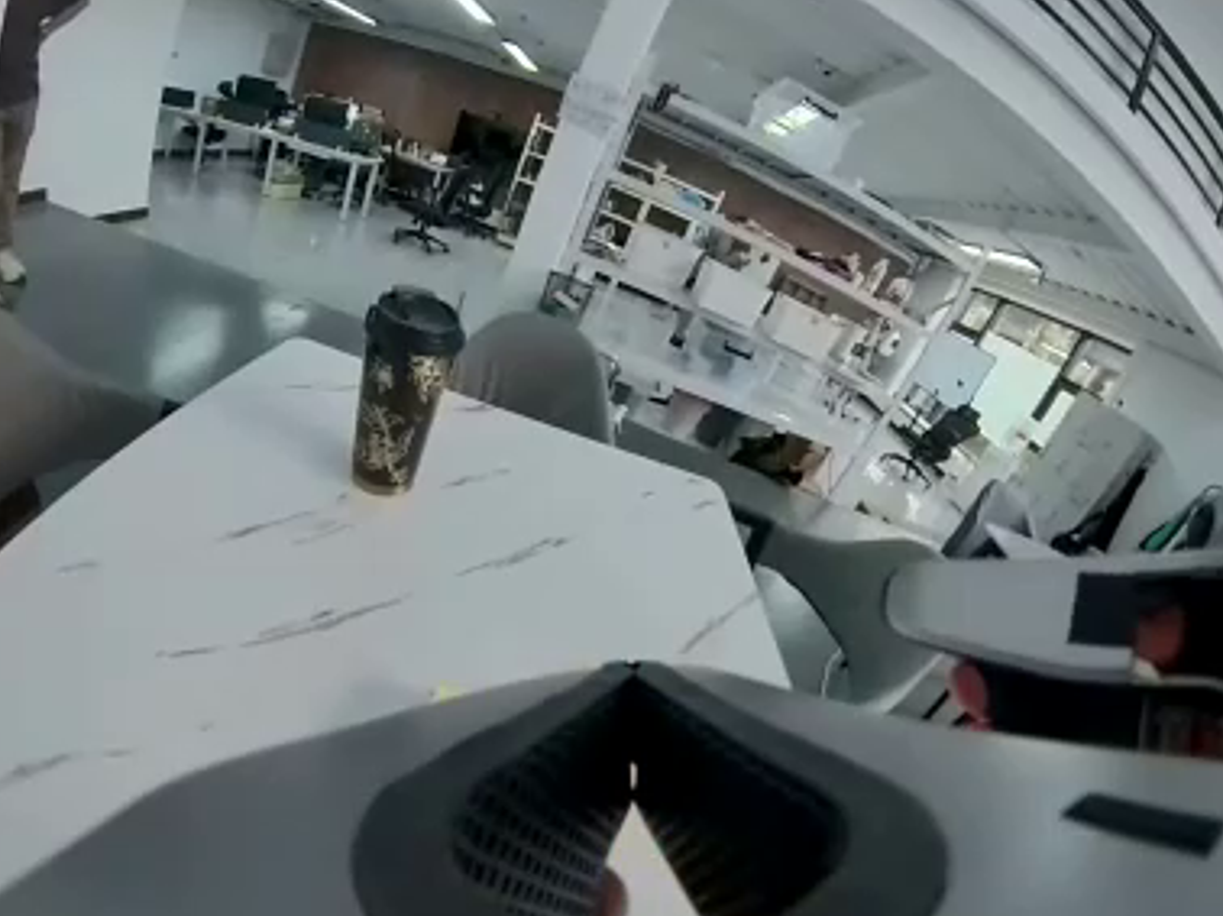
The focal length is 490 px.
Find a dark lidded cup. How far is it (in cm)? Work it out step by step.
Location: (409, 386)
Endpoints: (361, 386), (442, 393)
Size in pixels = sqrt((442 - 361)**2 + (393 - 386)**2) = 81 px
Physical size ~ 7.2 cm
Depth = focal length * physical size / size in pixels = 490 * 7.2 / 81 = 43.6 cm
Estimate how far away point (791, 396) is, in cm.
306.4
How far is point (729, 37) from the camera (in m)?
2.955
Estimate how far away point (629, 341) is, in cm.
279.4
